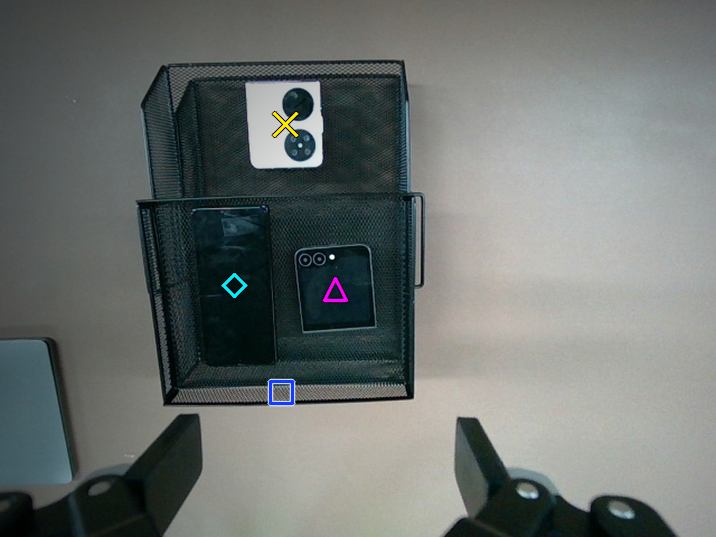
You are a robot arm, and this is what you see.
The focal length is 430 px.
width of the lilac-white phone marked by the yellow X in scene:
3 inches
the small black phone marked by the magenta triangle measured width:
3 inches
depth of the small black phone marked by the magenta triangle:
16 inches
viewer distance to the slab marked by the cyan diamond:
16 inches
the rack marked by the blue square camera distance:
17 inches
